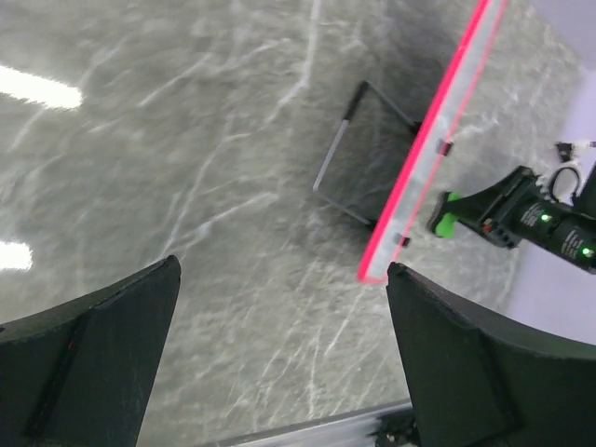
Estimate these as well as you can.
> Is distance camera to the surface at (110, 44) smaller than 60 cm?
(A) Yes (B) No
A
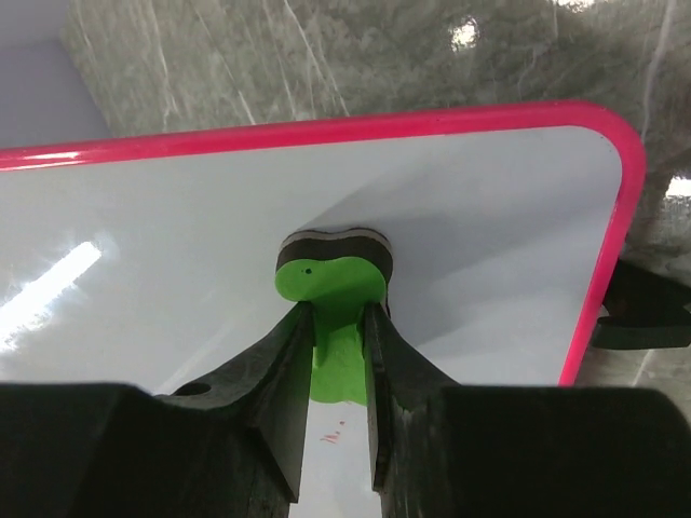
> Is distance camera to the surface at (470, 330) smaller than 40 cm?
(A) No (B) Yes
B
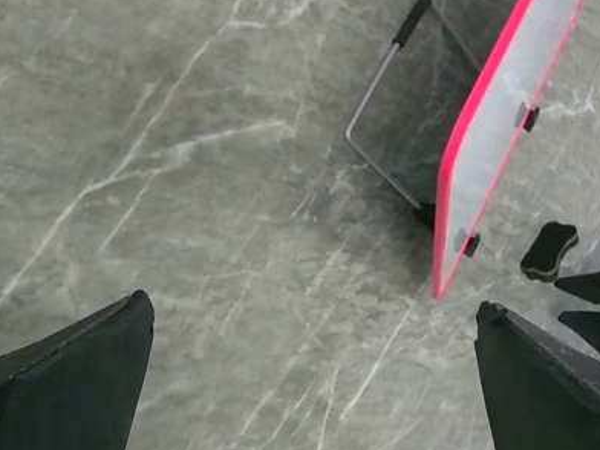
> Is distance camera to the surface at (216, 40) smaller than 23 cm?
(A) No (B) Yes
A
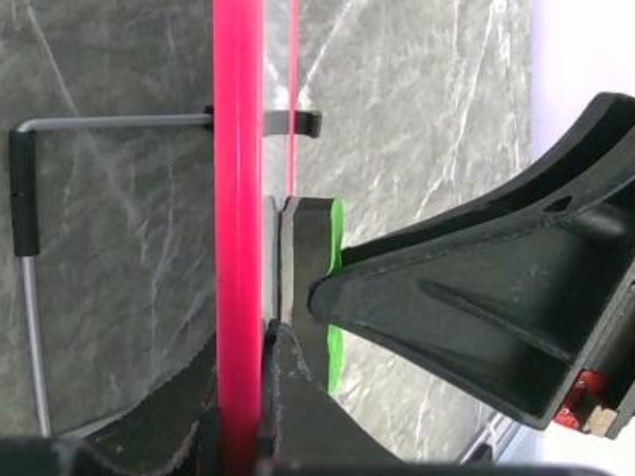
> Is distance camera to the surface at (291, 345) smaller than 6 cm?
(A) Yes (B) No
B
